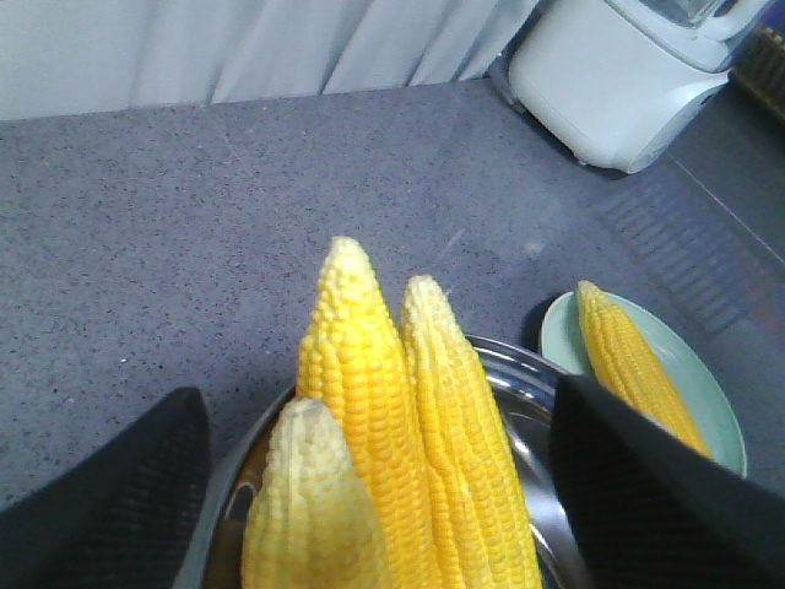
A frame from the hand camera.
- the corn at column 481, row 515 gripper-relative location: 4.2 centimetres right, 11.0 centimetres down and 9.1 centimetres forward
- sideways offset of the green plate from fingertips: 16.2 centimetres right
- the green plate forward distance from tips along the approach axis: 35.6 centimetres
